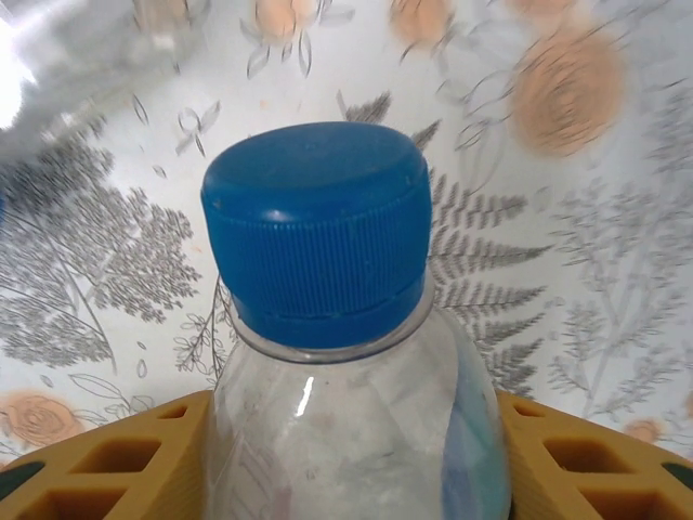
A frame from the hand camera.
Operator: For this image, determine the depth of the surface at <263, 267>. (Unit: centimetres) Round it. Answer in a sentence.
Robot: The surface at <263, 267> is at a depth of 6 centimetres.
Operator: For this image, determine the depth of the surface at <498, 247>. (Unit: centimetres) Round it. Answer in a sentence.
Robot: The surface at <498, 247> is at a depth of 16 centimetres.
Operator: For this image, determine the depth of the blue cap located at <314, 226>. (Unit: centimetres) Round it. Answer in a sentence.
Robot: The blue cap located at <314, 226> is at a depth of 5 centimetres.
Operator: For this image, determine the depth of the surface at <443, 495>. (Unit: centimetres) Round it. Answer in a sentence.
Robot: The surface at <443, 495> is at a depth of 6 centimetres.
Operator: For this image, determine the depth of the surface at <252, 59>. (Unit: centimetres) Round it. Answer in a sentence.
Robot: The surface at <252, 59> is at a depth of 13 centimetres.
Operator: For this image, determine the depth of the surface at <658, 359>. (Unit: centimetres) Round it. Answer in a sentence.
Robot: The surface at <658, 359> is at a depth of 19 centimetres.
